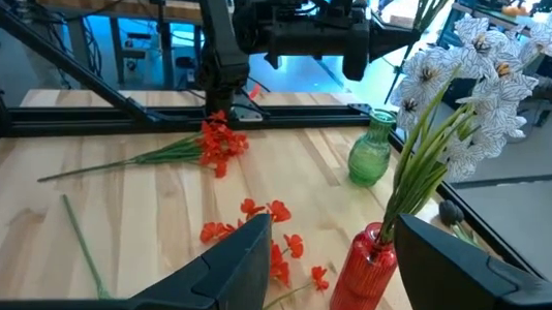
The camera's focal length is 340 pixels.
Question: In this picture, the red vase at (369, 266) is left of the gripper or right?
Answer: Right

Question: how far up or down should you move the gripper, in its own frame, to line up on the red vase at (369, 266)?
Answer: 15 centimetres down

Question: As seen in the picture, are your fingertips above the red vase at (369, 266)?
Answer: Yes

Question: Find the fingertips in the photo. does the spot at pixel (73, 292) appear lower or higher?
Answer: Lower

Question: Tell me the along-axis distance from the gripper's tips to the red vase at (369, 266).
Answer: 18 centimetres

